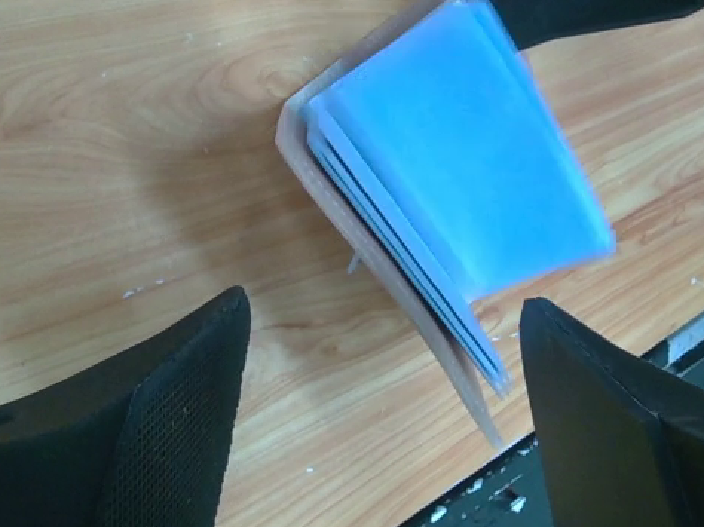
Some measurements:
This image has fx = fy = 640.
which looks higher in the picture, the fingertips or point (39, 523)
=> the fingertips
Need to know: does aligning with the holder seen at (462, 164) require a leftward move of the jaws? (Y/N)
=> N
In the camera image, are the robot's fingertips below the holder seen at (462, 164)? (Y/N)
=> Y
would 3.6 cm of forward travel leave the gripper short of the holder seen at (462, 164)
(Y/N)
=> Y
